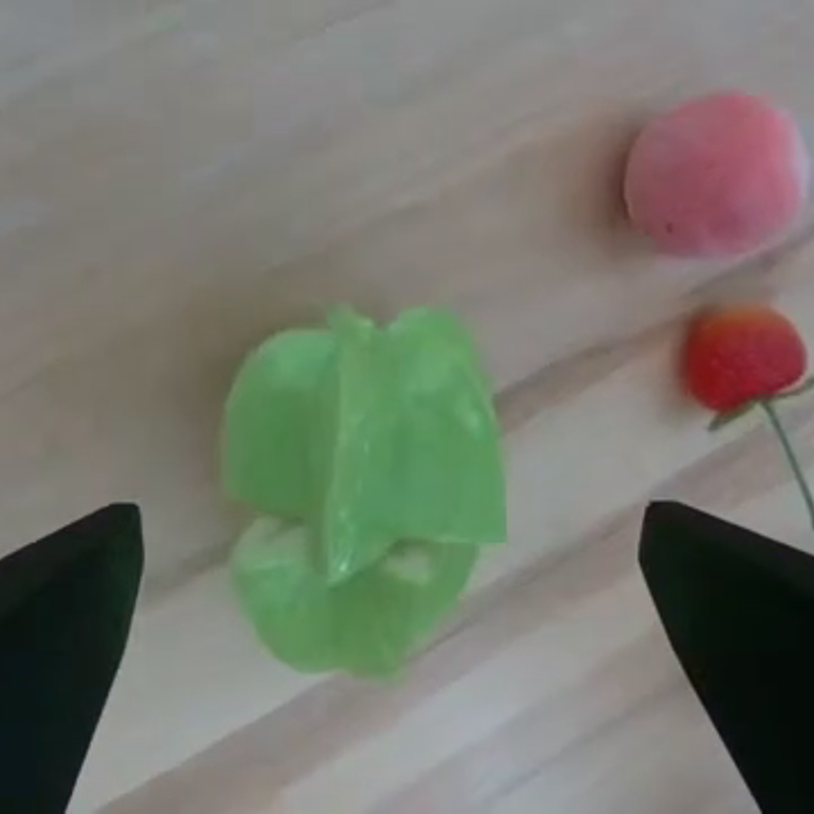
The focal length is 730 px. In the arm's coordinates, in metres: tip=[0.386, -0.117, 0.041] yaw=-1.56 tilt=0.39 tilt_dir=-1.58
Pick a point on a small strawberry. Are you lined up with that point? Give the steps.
Small strawberry: pixel (745, 353)
Where the gripper would land: (382, 524)
Gap right in the image ≈ 0.103 m
Gap up in the image ≈ 0.010 m
Image right, in the arm's axes = (cos(yaw), sin(yaw)) = (cos(-1.56), sin(-1.56)) = (0.011, -1.000)
Image up, in the arm's axes = (-sin(yaw), cos(yaw)) = (1.000, 0.011)
Move = gap right · image right + gap up · image up = 0.103 · (0.011, -1.000) + 0.010 · (1.000, 0.011) = (0.011, -0.103) m
Target = tip + move = (0.386, -0.117) + (0.011, -0.103) = (0.397, -0.220) m
Length of the move = √(0.011² + (-0.103)²) = 0.104 m
Lined up (within 0.02 m)? 0.104 ≥ 0.02, so no
